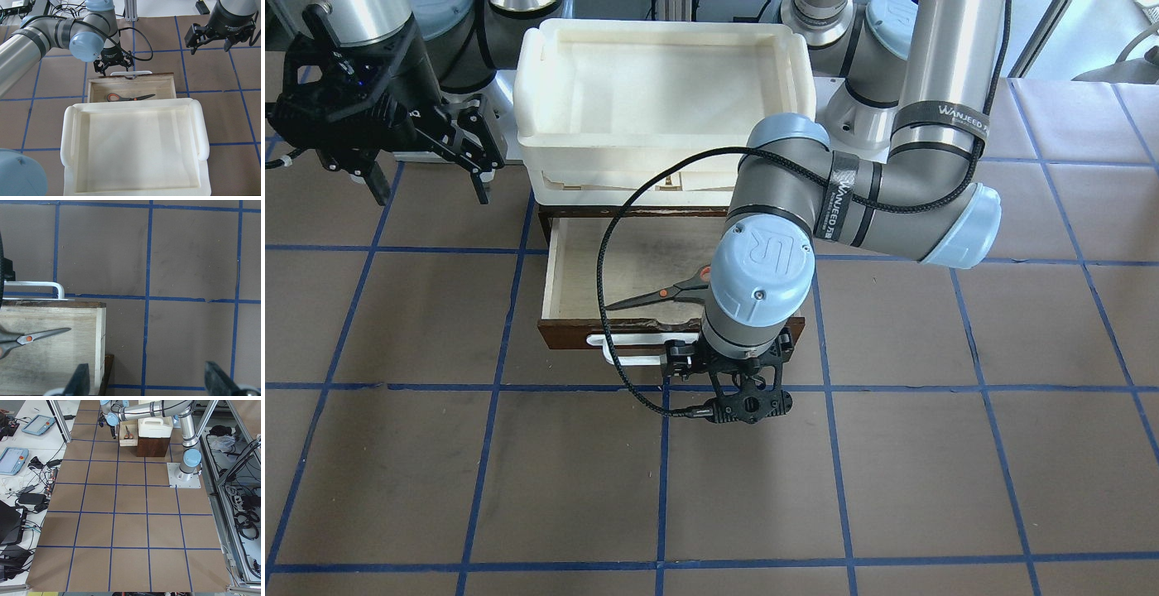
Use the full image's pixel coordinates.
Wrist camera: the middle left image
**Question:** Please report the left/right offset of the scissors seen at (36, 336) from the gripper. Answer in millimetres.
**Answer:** Left: 198 millimeters

